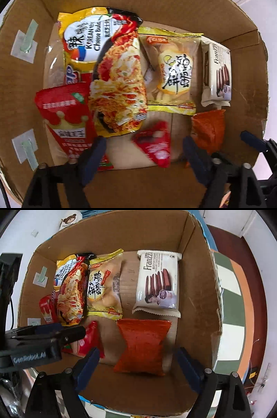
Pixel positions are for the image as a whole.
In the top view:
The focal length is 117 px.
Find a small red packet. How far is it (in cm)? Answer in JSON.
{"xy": [154, 143], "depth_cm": 15.4}
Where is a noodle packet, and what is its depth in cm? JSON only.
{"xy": [114, 82], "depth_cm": 11.3}
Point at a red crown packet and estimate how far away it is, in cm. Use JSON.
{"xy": [66, 112], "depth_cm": 8.8}
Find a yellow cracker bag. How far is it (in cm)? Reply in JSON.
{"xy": [171, 74], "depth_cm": 12.7}
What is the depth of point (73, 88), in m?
0.084
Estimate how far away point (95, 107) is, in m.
0.113
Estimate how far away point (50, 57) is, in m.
0.121
